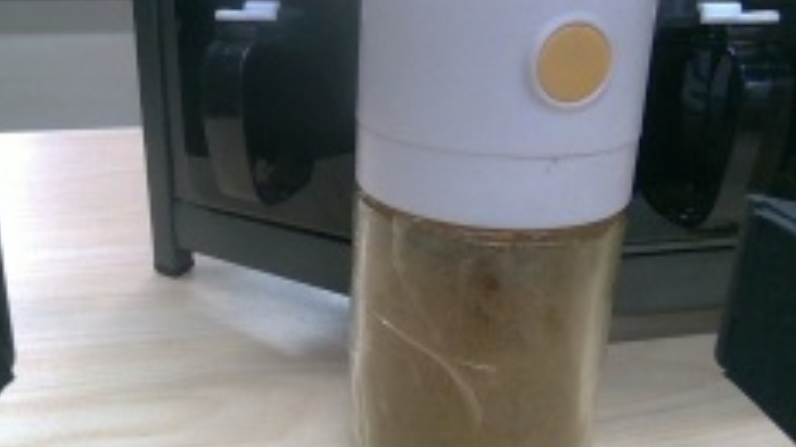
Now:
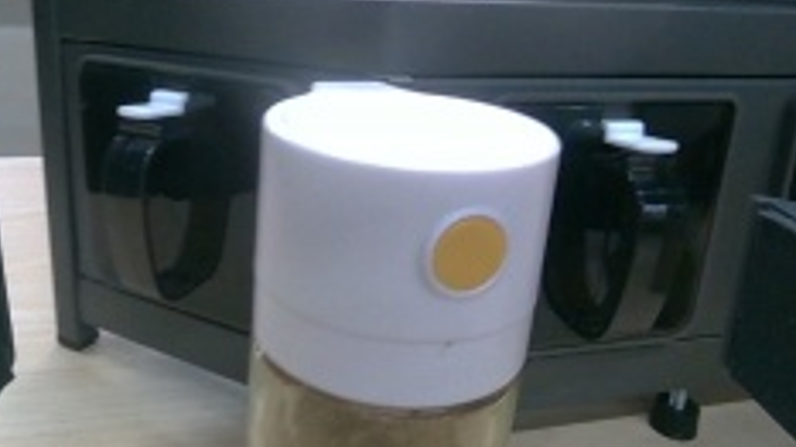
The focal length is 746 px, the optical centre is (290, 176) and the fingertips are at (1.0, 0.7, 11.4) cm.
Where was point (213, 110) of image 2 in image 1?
[305, 19]
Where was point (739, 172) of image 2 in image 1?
out of view
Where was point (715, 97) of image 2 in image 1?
out of view
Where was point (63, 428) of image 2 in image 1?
[164, 337]
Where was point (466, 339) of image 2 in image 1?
[573, 155]
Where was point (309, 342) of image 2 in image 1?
[414, 171]
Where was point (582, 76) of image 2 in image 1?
out of view
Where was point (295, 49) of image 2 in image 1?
out of view
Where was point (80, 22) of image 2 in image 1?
out of view
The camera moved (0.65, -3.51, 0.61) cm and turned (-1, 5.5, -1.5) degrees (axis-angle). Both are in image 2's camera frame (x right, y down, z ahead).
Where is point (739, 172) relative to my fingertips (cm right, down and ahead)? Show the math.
Same point in image 1: out of view, so can't triangulate
Estimated depth ≈ 24.5 cm
Right of the camera ≈ 14.9 cm
Down from the camera ≈ -0.1 cm
From the fingertips = (right, down, depth) - fingertips = (14.9, -0.1, 24.5) - (1.0, 0.7, 11.4) = (13.9, -0.8, 13.1) cm
If I closed now, would that point be between the fingertips? no
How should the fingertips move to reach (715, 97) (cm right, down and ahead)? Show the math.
Same point in image 1: out of view, so can't triangulate
Estimated depth ≈ 23.6 cm
Right of the camera ≈ 13.6 cm
Down from the camera ≈ -2.5 cm
From the fingertips = (right, down, depth) - fingertips = (13.6, -2.5, 23.6) - (1.0, 0.7, 11.4) = (12.6, -3.2, 12.2) cm
If I closed now, would that point be between the fingertips? no
